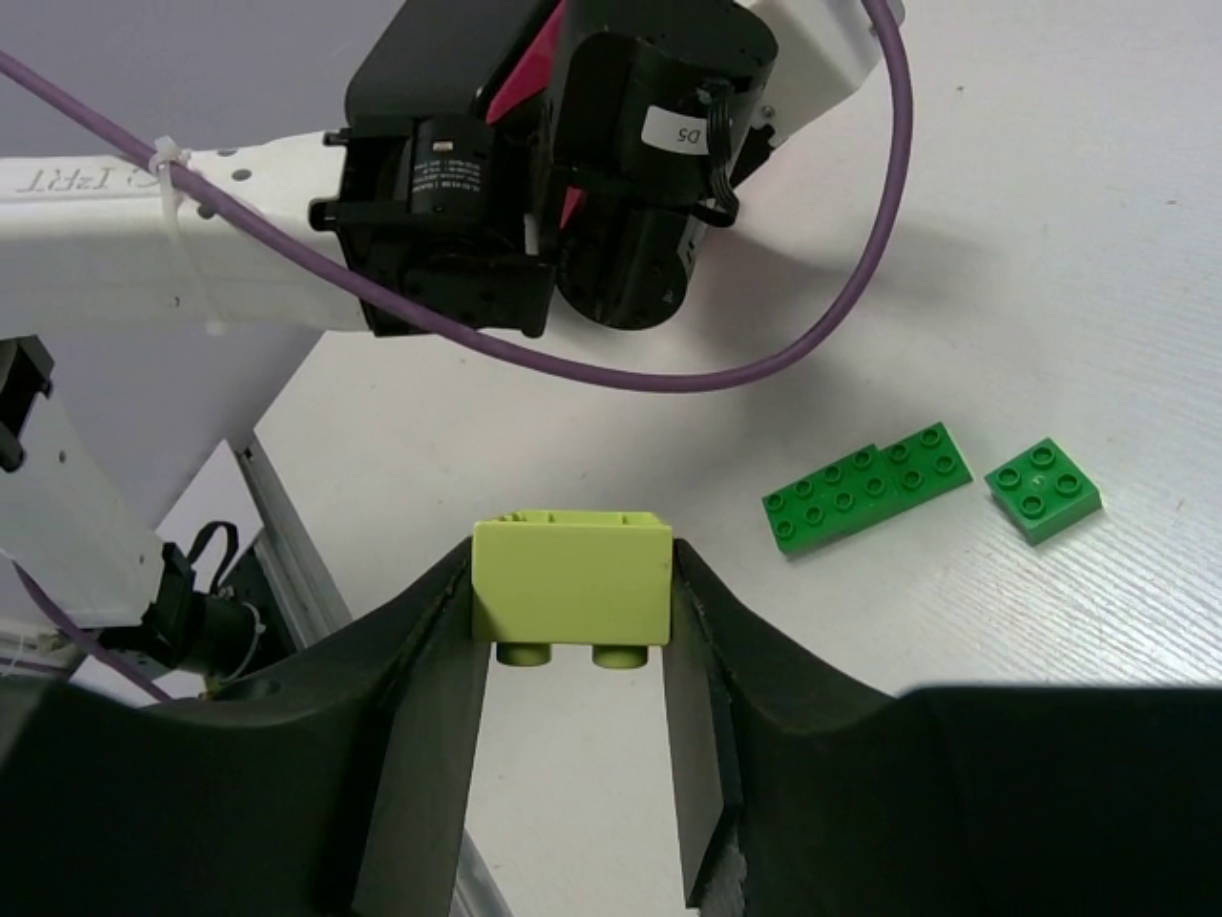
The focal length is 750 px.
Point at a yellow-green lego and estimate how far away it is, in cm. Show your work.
Pixel: (558, 574)
Opposite edges: (473, 586), (668, 591)
Apparent size = sqrt((668 - 473)**2 + (591 - 586)**2) = 195 px
Actual size ~ 3.2 cm
Distance = focal length * actual size / apparent size = 750 * 3.2 / 195 = 12.3 cm
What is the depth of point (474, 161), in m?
0.275
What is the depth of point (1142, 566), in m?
0.297
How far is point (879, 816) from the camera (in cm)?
4.0
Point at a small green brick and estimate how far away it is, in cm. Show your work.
Pixel: (1045, 495)
Opposite edges: (1022, 455), (1067, 526)
Apparent size = sqrt((1067 - 1022)**2 + (526 - 455)**2) = 84 px
Actual size ~ 3.4 cm
Distance = focal length * actual size / apparent size = 750 * 3.4 / 84 = 30.4 cm
